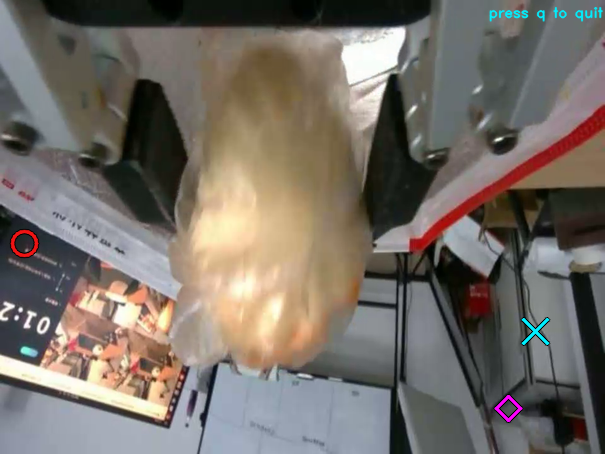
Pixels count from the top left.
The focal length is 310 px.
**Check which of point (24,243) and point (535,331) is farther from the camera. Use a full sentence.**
Seen from the camera, of point (24,243) and point (535,331) the further one is point (535,331).

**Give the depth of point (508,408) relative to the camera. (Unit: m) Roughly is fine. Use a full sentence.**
The camera is separated from point (508,408) by 1.8 m.

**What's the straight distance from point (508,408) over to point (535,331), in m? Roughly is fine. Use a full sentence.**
The 3D distance between point (508,408) and point (535,331) comes to 0.6 m.

